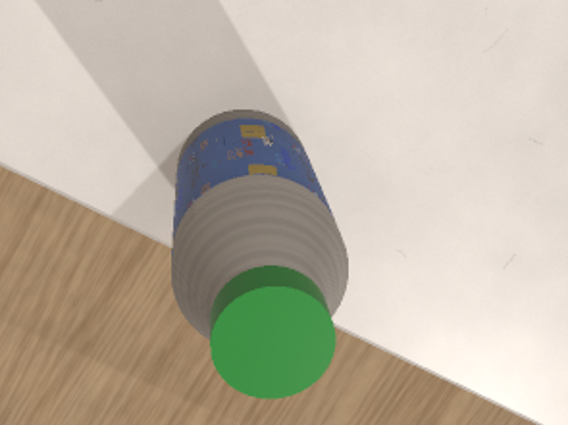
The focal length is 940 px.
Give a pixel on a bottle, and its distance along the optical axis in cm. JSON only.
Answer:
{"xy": [257, 254], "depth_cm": 23.9}

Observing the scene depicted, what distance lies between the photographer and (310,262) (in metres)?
0.24

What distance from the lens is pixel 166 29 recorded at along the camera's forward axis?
13.41 inches

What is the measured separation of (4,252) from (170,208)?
943 millimetres

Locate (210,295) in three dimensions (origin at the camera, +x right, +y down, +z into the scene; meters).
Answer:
(-0.018, 0.021, 0.241)

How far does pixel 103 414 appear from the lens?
4.388 feet

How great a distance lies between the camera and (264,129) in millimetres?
325

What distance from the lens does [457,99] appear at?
0.36 m

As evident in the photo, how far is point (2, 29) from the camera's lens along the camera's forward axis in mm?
336

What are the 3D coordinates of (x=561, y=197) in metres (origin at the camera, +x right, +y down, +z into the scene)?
(0.113, -0.006, 0.375)

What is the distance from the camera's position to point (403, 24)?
1.139ft

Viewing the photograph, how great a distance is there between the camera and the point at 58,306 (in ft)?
4.20
